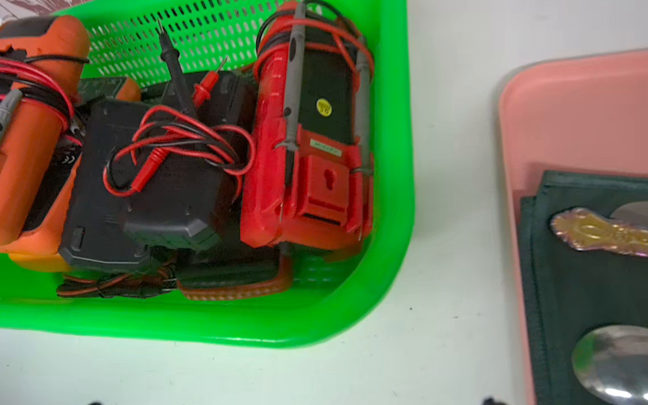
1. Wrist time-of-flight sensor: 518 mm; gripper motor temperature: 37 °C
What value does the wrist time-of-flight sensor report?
It reports 518 mm.
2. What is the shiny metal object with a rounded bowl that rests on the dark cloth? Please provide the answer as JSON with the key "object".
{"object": "spoon"}
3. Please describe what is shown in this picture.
A green plastic basket holding several handheld meters with red and black test leads stands on a white surface, beside a pink tray containing a dark cloth and metal cutlery.
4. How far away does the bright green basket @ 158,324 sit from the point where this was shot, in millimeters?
~190 mm
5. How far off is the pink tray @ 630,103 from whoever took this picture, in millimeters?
~276 mm
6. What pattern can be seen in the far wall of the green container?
The wall has a pattern of rows of small perforations.
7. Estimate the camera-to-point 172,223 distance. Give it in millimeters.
~215 mm
